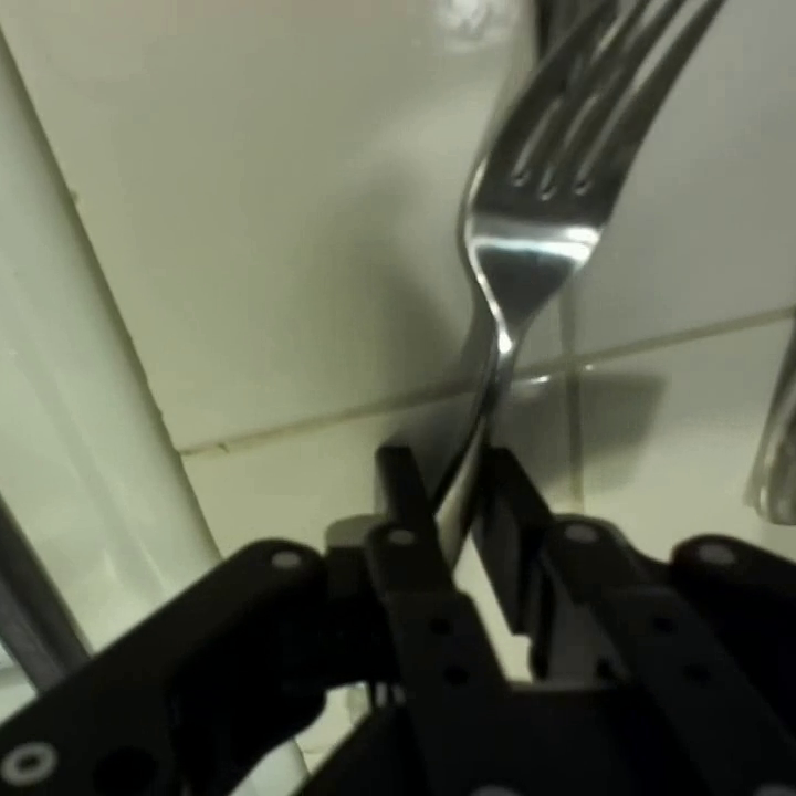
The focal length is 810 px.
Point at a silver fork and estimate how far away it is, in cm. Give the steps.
Position in the image: (548, 175)
Edges: (459, 221), (571, 274)
Size in pixels = √((571 − 459)² + (274 − 221)²) = 124 px
True size ≈ 2.2 cm
Depth = focal length × true size / size in pixels = 810 × 2.2 / 124 = 14.4 cm
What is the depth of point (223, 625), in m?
0.104
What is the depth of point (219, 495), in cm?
17.4
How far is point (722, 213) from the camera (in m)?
0.144
